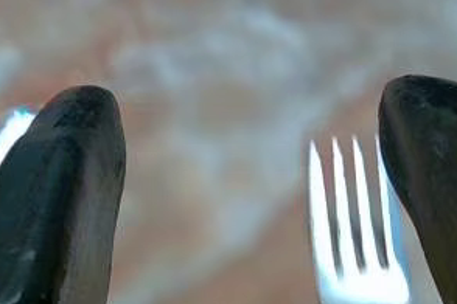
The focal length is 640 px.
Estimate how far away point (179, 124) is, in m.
0.23
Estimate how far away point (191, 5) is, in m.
0.29
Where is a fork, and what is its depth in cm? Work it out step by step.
Pixel: (366, 298)
Edges: (318, 294), (408, 282)
Size in the image = √((408 - 318)² + (294 - 282)²) = 91 px
Real size ≈ 2.3 cm
Depth = focal length · real size / size in the image = 640 · 2.3 / 91 = 16.2 cm
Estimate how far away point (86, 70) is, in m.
0.26
